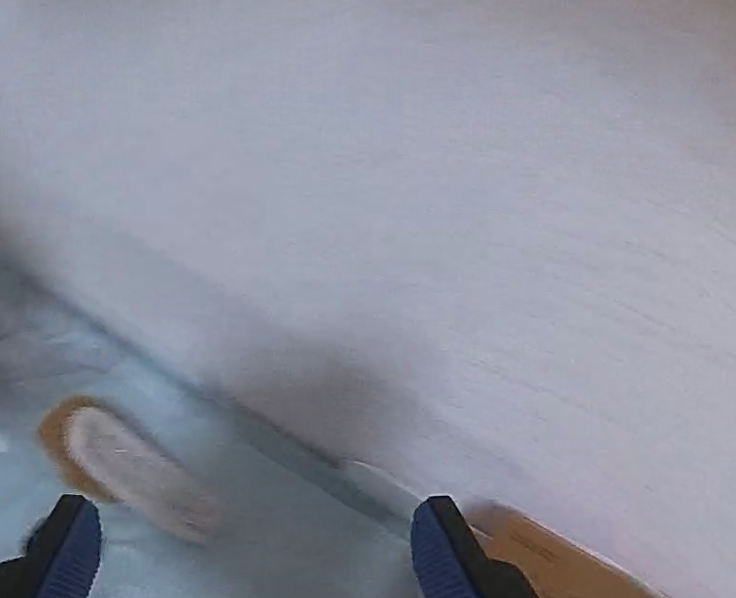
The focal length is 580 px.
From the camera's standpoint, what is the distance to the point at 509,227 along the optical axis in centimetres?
21.4

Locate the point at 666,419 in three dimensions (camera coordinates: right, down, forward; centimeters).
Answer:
(13.3, 4.8, 22.9)

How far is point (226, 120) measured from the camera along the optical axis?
0.23m

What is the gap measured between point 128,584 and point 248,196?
21.4 centimetres

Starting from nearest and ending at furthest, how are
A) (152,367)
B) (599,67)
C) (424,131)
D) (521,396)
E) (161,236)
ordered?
(599,67) < (424,131) < (521,396) < (161,236) < (152,367)

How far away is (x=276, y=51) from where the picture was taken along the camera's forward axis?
0.675 ft

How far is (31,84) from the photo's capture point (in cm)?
25.9

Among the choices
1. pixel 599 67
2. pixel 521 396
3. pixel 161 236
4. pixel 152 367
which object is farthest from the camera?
pixel 152 367

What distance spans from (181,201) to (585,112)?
19.2 centimetres

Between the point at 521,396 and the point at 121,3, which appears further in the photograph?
the point at 521,396

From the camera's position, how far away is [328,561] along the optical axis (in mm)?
309

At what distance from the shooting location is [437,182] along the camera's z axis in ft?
0.71

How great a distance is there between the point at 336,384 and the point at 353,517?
0.287 ft

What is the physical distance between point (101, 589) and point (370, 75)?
283 mm

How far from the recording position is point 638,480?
0.832 feet

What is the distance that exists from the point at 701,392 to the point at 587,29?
14.7 centimetres

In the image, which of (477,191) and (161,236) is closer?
(477,191)

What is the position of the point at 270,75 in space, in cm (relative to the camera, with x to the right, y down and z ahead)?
(-3.5, -8.8, 21.4)

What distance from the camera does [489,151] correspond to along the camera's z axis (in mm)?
199

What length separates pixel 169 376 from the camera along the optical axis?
0.37 m

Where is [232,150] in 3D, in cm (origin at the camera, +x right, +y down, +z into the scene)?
(-5.7, -6.6, 24.4)

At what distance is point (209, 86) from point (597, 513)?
278 mm
